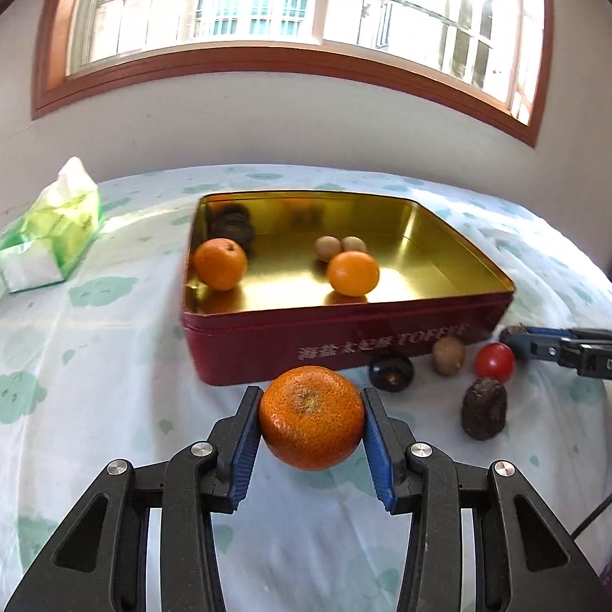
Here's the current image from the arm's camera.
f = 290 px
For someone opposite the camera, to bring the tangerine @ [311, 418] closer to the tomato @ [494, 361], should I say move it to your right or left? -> left
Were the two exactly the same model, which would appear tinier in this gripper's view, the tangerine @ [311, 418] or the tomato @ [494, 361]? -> the tomato
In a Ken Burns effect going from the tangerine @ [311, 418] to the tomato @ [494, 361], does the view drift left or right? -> right
